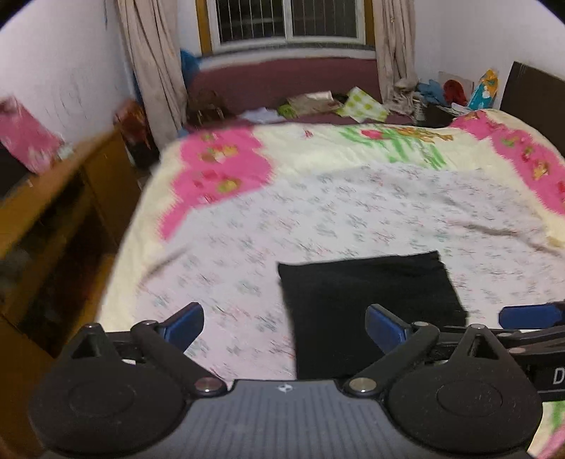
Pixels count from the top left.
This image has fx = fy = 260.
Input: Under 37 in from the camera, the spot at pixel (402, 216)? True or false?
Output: true
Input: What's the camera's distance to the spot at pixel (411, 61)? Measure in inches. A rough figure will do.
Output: 61 in
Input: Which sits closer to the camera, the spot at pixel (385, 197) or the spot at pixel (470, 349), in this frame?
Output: the spot at pixel (470, 349)
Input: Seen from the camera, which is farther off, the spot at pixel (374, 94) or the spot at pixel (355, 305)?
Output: the spot at pixel (374, 94)
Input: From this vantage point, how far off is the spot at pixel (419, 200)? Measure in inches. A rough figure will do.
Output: 25 in
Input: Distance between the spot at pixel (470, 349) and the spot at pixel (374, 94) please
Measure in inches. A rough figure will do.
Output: 87 in
